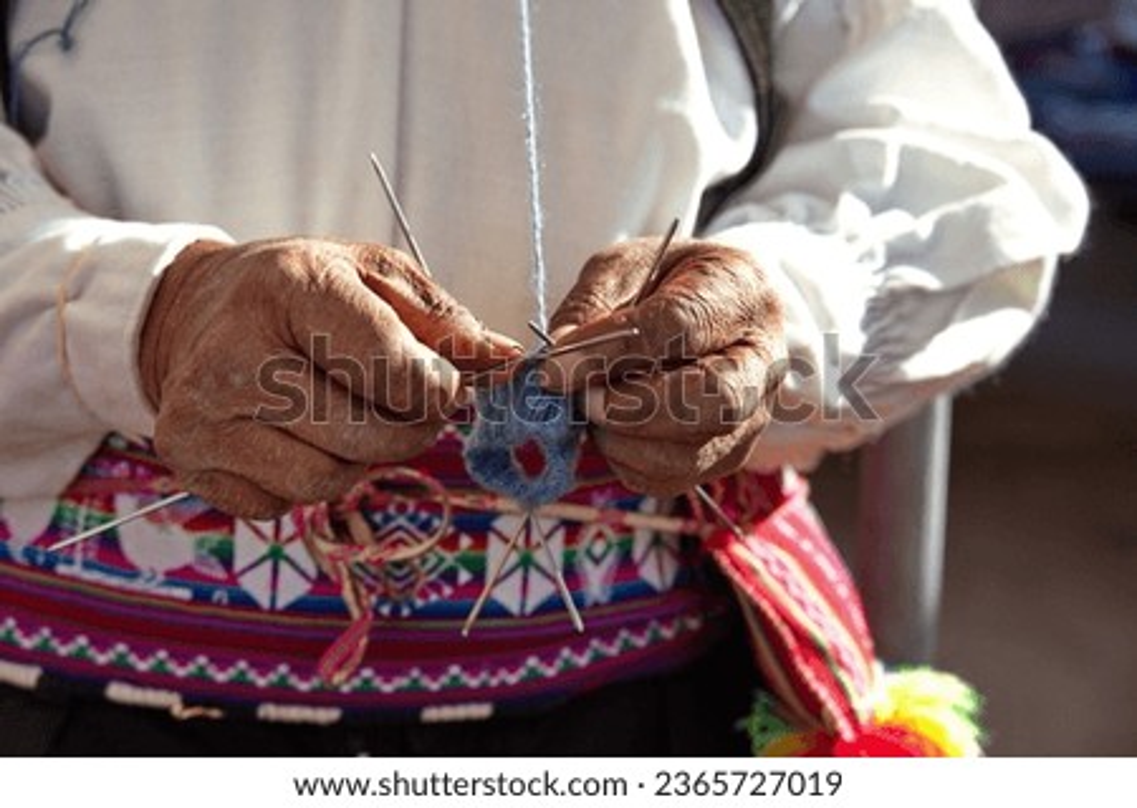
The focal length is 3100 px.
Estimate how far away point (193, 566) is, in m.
1.187
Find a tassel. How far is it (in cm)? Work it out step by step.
Location: (888, 728)
Endpoints: (751, 738), (979, 710)
Size in pixels = √((979 - 751)² + (738 - 710)²) = 230 px
Actual size ≈ 9.5 cm
Depth = focal length · actual size / size in pixels = 3100 · 9.5 / 230 = 128.0 cm
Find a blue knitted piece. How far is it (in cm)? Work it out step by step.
Location: (516, 430)
Endpoints: (519, 367), (536, 506)
Size in pixels = √((536 - 519)² + (506 - 367)²) = 140 px
Actual size ≈ 4.8 cm
Depth = focal length · actual size / size in pixels = 3100 · 4.8 / 140 = 106.3 cm
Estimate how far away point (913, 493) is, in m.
1.497
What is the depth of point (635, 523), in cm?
121.7
